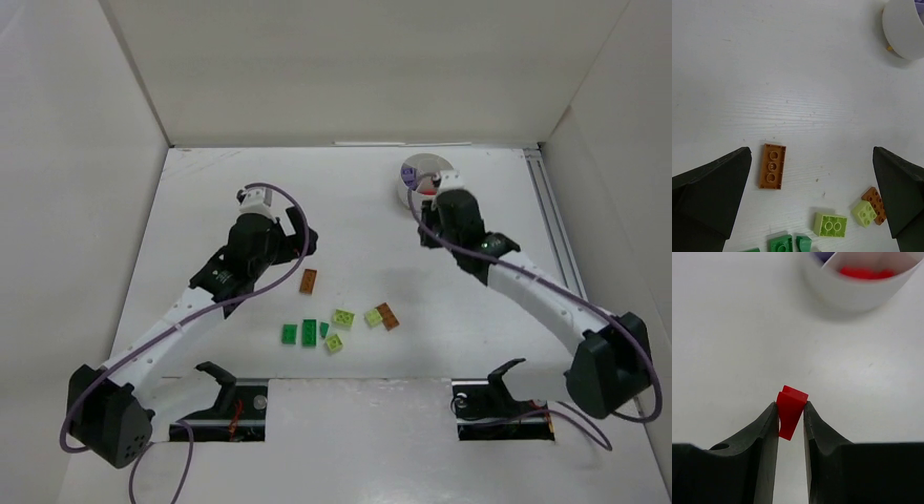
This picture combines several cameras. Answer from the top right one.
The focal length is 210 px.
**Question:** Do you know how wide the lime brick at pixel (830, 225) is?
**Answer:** 3.3 centimetres

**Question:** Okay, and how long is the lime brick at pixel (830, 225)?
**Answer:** 5.1 centimetres

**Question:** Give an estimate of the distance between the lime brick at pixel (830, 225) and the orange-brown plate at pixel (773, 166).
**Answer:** 12.8 centimetres

